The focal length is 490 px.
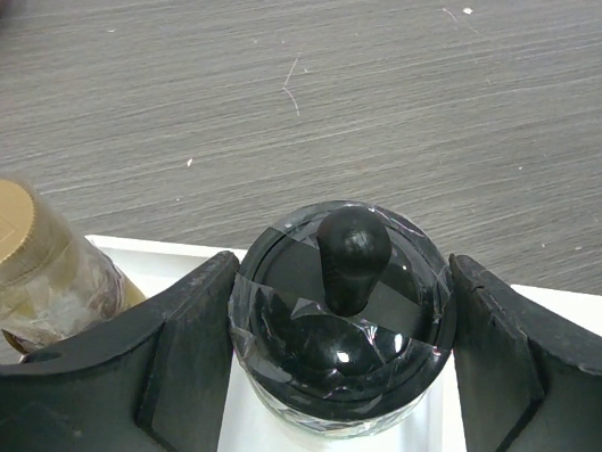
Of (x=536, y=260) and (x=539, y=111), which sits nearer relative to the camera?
(x=536, y=260)

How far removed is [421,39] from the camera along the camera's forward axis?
37.6 centimetres

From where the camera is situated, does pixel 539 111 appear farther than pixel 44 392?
Yes

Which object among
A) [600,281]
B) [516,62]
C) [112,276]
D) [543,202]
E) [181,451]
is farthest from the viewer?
[516,62]

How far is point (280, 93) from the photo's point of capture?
1.144ft

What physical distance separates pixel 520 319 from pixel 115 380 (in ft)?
0.231

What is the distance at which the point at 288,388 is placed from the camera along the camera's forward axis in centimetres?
12.3

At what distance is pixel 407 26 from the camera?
1.258 feet

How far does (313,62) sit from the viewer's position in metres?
0.365

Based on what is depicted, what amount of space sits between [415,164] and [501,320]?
235 mm

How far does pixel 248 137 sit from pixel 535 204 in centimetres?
19.1

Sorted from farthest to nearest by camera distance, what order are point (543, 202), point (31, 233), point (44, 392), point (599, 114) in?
point (599, 114), point (543, 202), point (31, 233), point (44, 392)

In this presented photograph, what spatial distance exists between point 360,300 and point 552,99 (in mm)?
305

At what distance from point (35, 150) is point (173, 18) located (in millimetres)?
148

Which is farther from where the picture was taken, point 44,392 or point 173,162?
point 173,162

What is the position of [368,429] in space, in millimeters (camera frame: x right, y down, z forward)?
(18, 53, 128)

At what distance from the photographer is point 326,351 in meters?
0.123

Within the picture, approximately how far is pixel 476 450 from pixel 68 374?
90mm

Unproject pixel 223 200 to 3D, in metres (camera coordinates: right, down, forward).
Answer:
(-0.046, -0.015, 0.306)

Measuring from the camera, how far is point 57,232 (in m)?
0.131

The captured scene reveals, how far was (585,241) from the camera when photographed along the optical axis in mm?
284

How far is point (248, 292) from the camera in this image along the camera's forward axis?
5.30 inches

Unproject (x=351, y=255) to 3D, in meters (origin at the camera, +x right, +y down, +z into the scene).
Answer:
(0.010, 0.006, 0.097)
